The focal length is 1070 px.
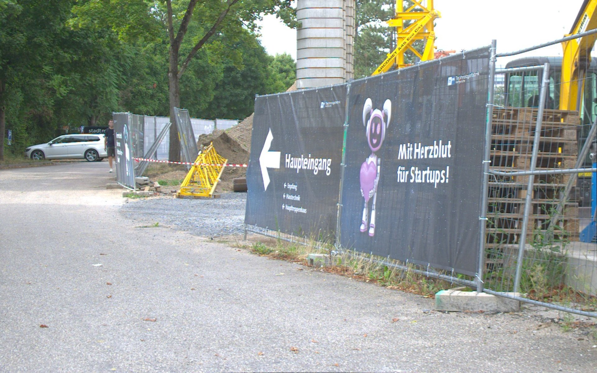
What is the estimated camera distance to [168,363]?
6.86 metres

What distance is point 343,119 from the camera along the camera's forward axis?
38.4 ft

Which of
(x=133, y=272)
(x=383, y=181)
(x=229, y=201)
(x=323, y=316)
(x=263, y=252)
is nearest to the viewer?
(x=323, y=316)

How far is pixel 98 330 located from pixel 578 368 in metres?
3.57

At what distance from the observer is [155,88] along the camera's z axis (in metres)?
78.3

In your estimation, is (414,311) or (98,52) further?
(98,52)

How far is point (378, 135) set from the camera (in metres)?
10.6

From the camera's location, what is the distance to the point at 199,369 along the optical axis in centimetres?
664

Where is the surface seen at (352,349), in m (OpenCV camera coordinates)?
(0.38, 1.12, 7.24)

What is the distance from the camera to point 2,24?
116 ft

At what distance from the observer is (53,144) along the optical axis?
5496 cm

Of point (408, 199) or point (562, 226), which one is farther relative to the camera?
point (408, 199)

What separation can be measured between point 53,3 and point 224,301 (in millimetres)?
41114

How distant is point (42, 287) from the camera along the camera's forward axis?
404 inches

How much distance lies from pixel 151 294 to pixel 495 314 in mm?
3413

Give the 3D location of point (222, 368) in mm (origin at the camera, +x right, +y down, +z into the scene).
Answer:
(-462, 1156, 6670)

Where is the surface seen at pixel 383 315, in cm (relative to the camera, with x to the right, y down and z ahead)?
(70, 106, 855)

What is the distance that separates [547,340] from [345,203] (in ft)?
14.9

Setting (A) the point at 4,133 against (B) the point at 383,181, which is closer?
(B) the point at 383,181

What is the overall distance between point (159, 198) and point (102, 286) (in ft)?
45.5

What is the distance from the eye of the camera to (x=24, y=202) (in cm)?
2301

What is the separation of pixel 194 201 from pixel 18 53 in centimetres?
2234

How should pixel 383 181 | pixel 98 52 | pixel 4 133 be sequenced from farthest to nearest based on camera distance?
pixel 4 133
pixel 98 52
pixel 383 181
